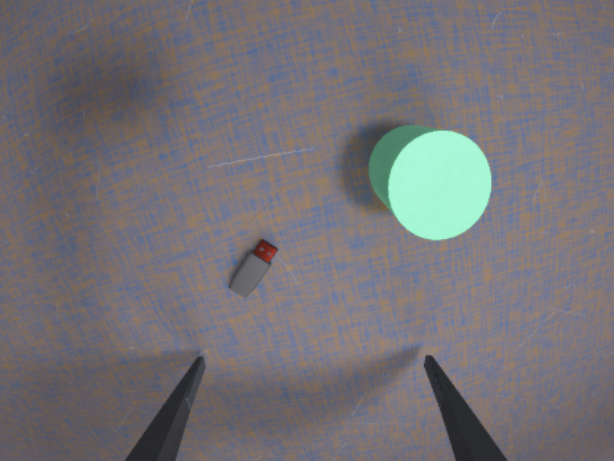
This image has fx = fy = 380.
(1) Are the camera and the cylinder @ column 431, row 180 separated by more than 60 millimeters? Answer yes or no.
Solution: yes
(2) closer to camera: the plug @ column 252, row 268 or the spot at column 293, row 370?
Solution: plug @ column 252, row 268
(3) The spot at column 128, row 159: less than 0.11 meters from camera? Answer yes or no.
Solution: no
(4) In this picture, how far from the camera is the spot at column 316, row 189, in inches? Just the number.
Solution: 5.9
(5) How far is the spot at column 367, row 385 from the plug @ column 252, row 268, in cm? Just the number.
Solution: 8.9
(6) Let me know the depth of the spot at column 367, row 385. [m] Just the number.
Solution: 0.183
